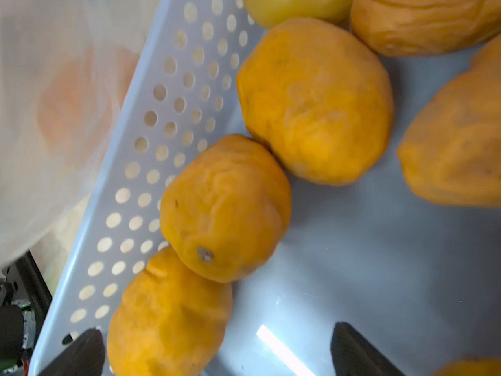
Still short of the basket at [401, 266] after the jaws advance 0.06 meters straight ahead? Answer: no
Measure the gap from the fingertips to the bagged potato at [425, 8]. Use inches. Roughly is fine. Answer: about 5 inches
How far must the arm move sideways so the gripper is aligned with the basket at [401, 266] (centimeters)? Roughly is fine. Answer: right by 9 centimeters
